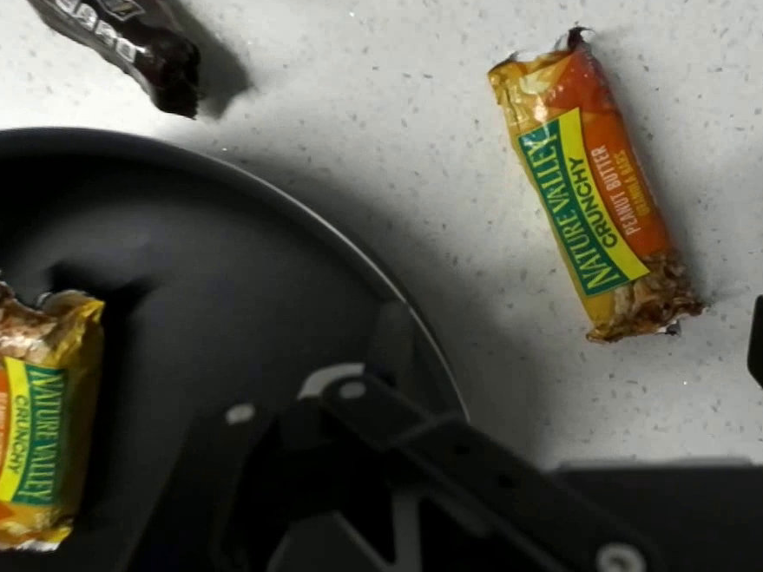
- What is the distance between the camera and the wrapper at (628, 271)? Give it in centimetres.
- 23.4 centimetres
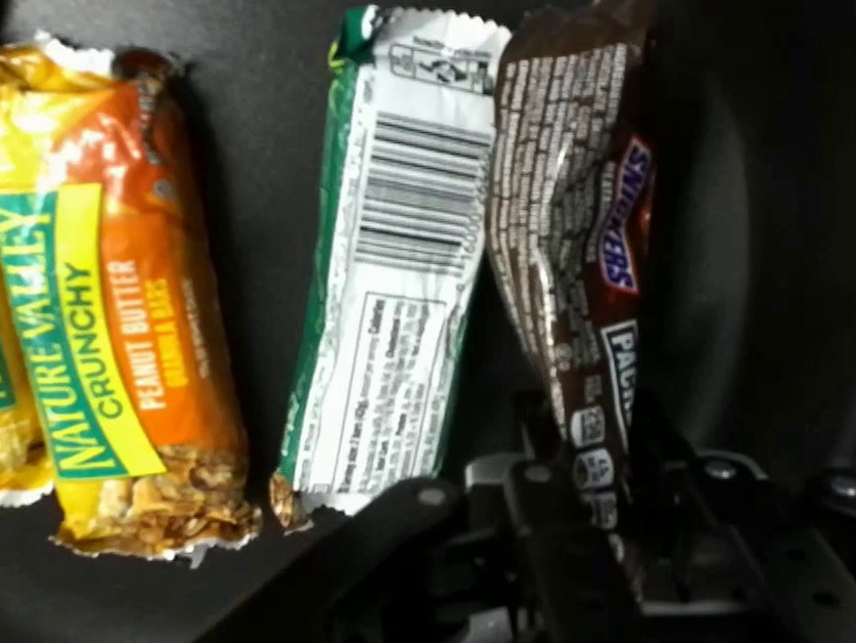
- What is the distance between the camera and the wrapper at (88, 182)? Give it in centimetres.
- 15.4 centimetres
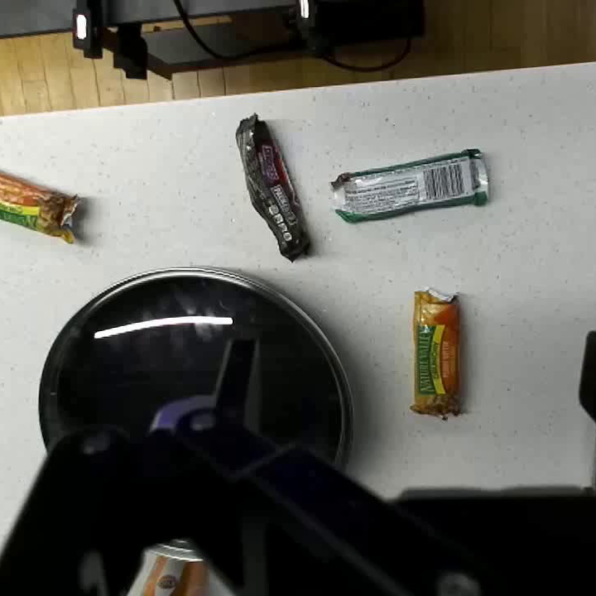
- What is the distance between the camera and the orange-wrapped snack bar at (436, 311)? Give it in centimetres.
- 53.3 centimetres
